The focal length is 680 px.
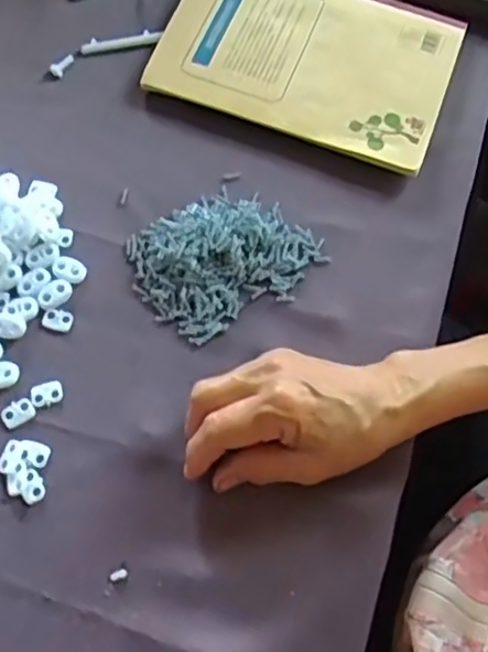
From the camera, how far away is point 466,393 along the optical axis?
37.3 cm

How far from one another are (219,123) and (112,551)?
0.29 metres

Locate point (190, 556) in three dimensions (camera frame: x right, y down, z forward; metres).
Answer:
(-0.030, 0.127, 0.383)

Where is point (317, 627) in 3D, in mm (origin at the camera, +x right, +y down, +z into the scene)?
(40, 162, 372)

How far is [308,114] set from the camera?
47.7 centimetres

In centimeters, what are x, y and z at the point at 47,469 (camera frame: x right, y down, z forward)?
(-11.4, 8.3, 40.3)

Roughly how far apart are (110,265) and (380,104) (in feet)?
0.73

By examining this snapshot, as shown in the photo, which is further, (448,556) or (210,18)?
(210,18)

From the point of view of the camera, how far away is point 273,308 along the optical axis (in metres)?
0.44

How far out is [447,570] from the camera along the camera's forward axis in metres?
0.37

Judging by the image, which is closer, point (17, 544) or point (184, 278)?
point (17, 544)

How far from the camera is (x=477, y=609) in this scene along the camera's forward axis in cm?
37.2

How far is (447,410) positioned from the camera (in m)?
0.38

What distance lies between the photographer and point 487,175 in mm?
719

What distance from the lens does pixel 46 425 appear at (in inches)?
16.21

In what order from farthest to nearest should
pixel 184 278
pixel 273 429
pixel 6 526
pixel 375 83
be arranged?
1. pixel 375 83
2. pixel 184 278
3. pixel 6 526
4. pixel 273 429

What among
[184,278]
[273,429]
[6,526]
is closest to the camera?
[273,429]

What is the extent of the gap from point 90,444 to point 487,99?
373 mm

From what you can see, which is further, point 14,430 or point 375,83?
point 375,83

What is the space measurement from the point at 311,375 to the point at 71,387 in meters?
0.15

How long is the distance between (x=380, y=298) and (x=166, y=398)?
6.02 inches

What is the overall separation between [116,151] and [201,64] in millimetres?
93

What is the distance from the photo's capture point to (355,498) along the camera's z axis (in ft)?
1.30
